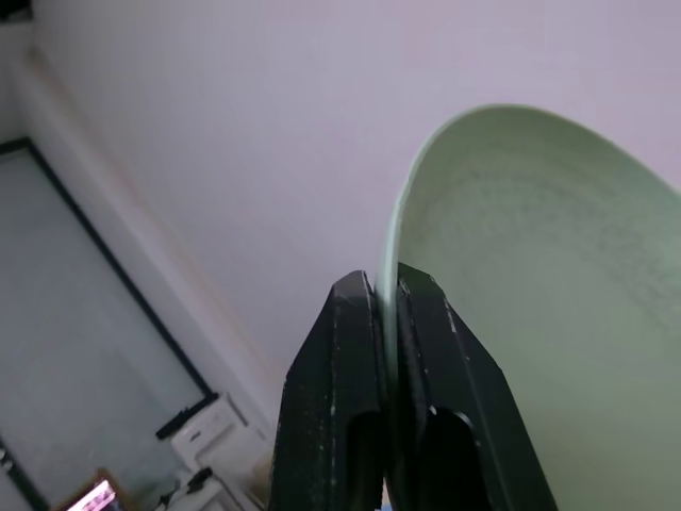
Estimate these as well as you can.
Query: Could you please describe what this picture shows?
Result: A black gripper holds the rim of a pale green dish in front of a plain, light-coloured wall, with a few blurry items in the lower left.
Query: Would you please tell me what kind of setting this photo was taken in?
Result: It appears to be an indoor room with a plain, pale wall.
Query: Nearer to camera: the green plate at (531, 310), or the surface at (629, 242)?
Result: The green plate at (531, 310), by the look of it.
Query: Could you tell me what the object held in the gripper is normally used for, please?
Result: Serving or holding food
